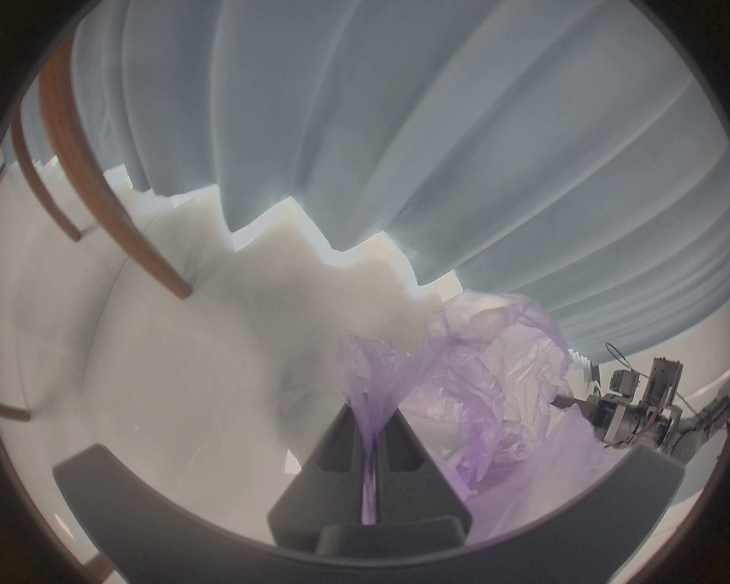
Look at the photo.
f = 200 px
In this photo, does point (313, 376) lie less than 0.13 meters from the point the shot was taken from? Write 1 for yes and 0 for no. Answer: 0
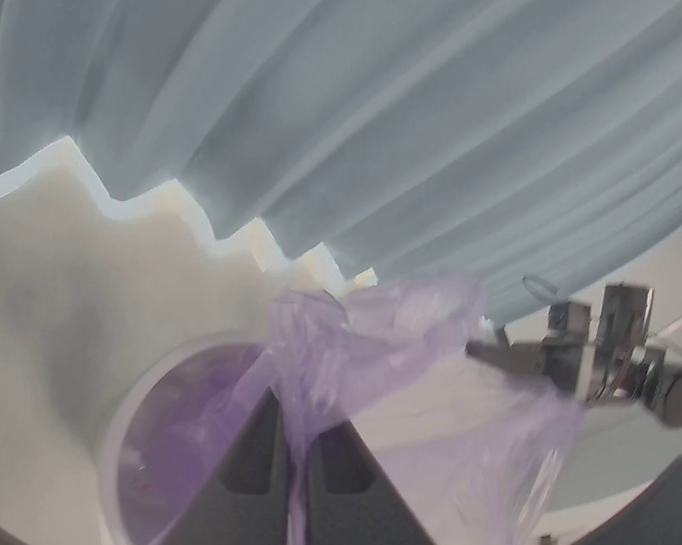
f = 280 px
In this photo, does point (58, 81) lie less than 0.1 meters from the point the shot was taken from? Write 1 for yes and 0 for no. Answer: 0
